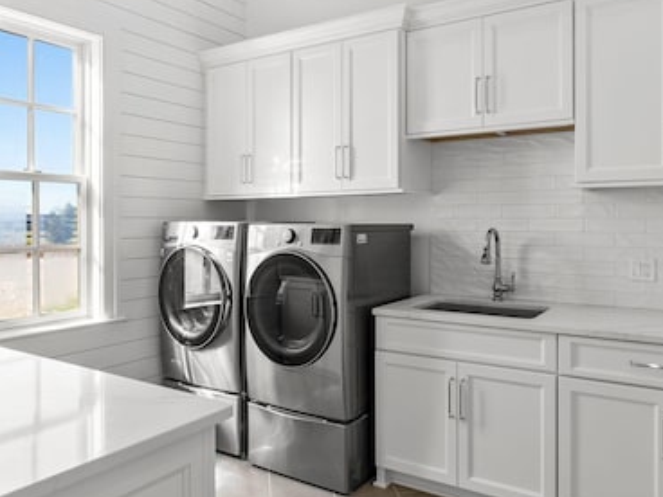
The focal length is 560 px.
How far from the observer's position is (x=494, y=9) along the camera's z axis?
2.54 metres

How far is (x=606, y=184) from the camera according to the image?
2.30 metres

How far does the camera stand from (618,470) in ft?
6.97

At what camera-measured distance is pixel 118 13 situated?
3.31 meters

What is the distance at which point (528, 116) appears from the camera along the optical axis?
2.48 meters

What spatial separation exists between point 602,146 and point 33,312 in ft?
9.64

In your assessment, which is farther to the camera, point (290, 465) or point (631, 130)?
point (290, 465)

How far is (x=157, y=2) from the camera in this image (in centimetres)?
352

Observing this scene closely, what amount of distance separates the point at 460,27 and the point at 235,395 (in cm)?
229

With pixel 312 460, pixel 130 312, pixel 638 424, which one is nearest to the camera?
pixel 638 424

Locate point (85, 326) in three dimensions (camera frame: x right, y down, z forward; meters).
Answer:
(-1.30, 0.41, 3.26)

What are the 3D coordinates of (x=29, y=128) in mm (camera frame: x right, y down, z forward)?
(-1549, -633, 3119)

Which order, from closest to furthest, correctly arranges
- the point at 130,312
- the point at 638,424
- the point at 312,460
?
the point at 638,424 < the point at 312,460 < the point at 130,312

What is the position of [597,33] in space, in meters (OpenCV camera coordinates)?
(1.16, -0.94, 2.27)

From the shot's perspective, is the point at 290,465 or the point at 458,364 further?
the point at 290,465

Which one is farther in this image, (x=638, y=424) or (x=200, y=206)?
(x=200, y=206)

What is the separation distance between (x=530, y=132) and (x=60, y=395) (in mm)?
2300

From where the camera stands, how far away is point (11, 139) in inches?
120

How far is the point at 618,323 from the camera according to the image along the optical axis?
223cm

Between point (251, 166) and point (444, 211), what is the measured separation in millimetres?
1230

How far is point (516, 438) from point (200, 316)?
185 centimetres

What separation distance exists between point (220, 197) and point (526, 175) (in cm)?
193

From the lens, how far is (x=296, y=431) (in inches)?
116
